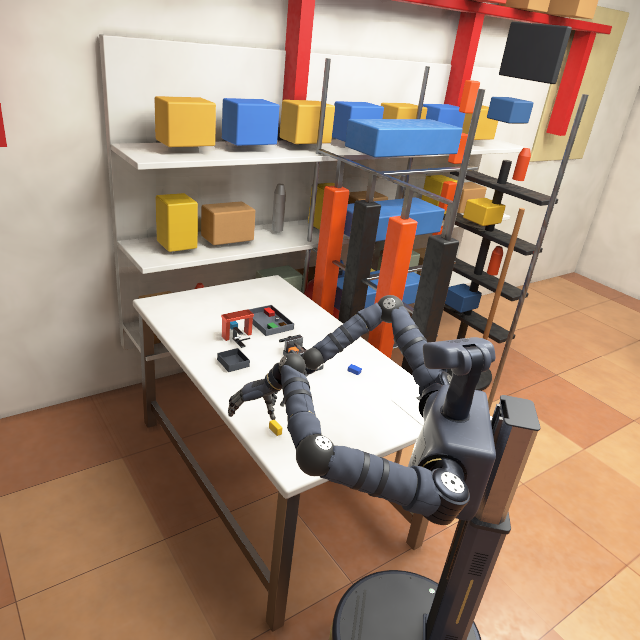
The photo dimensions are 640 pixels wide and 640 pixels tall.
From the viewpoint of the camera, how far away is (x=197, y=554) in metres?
2.440

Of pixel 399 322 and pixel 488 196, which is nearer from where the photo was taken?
pixel 399 322

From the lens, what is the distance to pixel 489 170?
4511 mm

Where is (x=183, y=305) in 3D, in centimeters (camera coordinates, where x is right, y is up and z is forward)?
(-68.8, 7.3, 280.2)

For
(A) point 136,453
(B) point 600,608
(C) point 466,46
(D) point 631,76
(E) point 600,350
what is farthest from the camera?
(D) point 631,76

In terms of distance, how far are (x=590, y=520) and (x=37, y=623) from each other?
258.4 centimetres

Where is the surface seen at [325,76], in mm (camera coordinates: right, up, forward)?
(28, 1231, 2812)

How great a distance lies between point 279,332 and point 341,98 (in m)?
1.577

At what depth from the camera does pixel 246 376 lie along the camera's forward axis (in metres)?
2.314

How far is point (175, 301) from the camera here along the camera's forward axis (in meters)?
2.830

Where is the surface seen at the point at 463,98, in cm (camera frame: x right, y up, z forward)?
(85.1, 131.3, 329.6)

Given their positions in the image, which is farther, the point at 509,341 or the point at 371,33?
the point at 371,33

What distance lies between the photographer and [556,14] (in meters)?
3.766

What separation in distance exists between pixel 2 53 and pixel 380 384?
212.5 cm

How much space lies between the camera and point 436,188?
379.9 centimetres

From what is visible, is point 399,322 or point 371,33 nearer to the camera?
point 399,322

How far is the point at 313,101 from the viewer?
3.046 meters

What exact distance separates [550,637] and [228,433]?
183.1 centimetres

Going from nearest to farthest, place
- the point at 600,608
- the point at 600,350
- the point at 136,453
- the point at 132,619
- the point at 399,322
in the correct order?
the point at 399,322 → the point at 132,619 → the point at 600,608 → the point at 136,453 → the point at 600,350

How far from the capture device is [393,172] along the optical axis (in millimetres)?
2680

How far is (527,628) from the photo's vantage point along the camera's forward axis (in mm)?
2299

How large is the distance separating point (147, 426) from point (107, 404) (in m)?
0.334

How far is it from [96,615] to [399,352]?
2645mm
